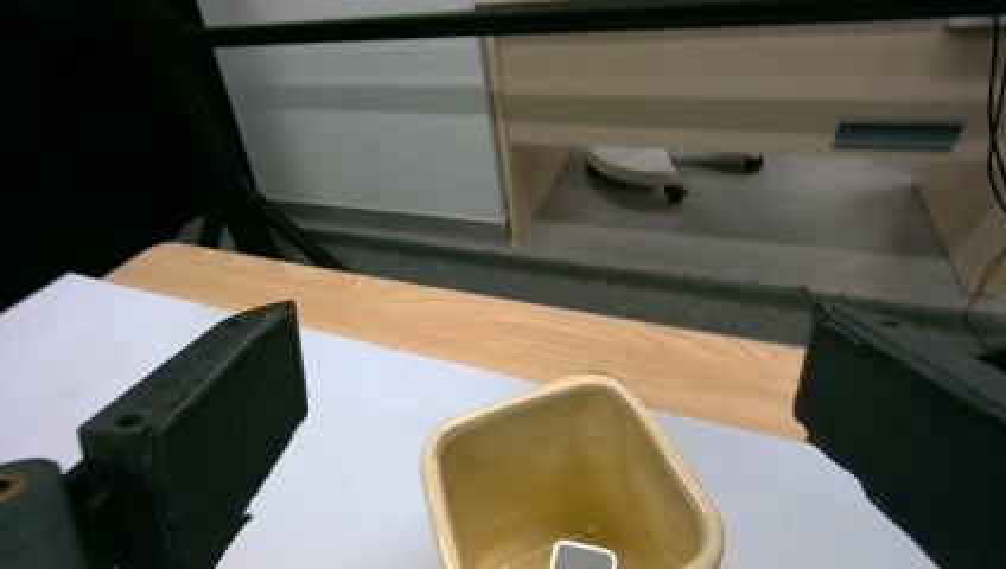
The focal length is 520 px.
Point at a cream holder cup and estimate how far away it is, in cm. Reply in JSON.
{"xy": [554, 468], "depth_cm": 21.6}
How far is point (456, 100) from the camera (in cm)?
137.8
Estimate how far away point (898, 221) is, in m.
1.507
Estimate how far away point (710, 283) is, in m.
1.388
